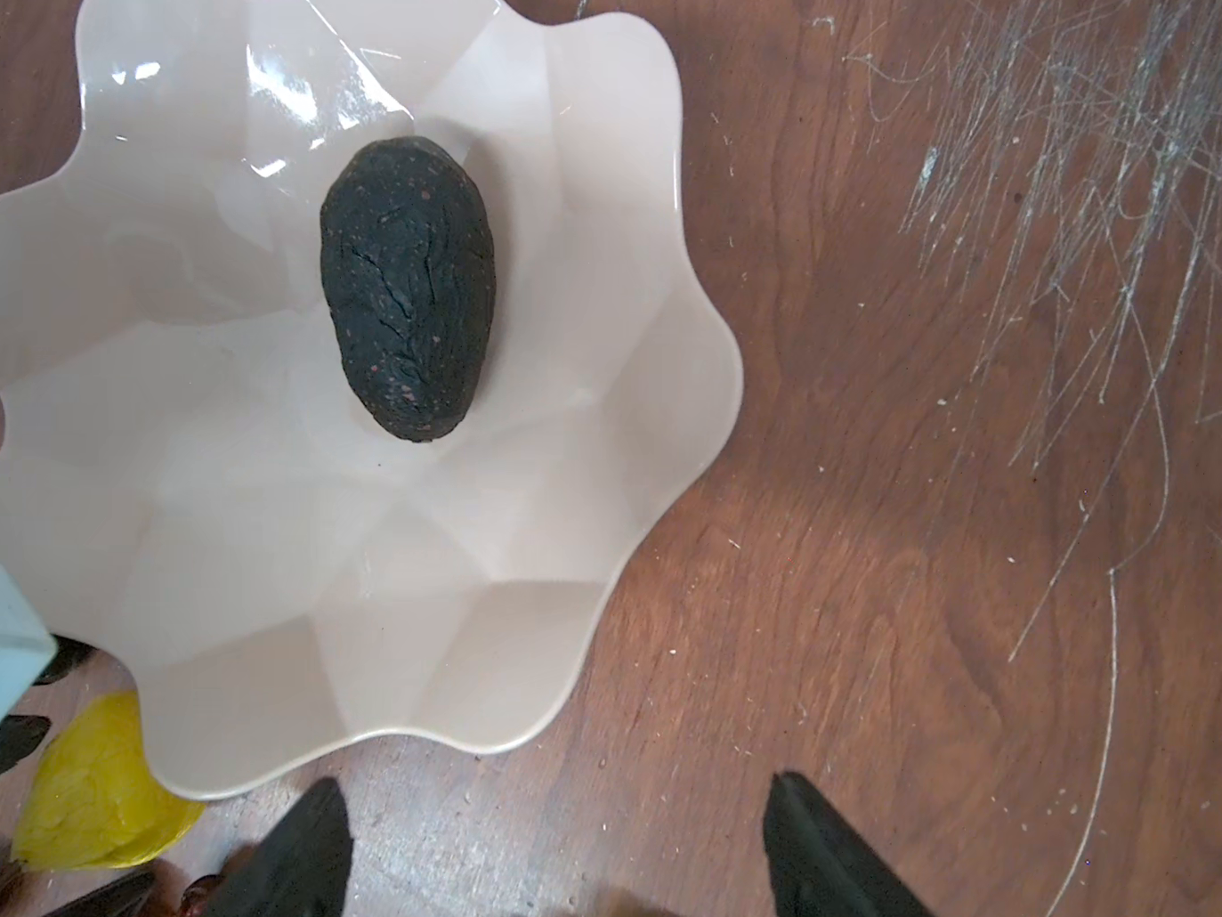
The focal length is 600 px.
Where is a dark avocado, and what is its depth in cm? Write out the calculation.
Location: (413, 288)
Edges: (325, 295), (495, 284)
Apparent size = √((495 − 325)² + (295 − 284)²) = 170 px
Actual size ≈ 5.3 cm
Depth = focal length × actual size / apparent size = 600 × 5.3 / 170 = 18.7 cm
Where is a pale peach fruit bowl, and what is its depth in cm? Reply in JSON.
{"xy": [254, 549], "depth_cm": 22.1}
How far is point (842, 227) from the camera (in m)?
0.226
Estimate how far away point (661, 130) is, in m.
0.171
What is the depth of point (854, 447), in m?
0.218
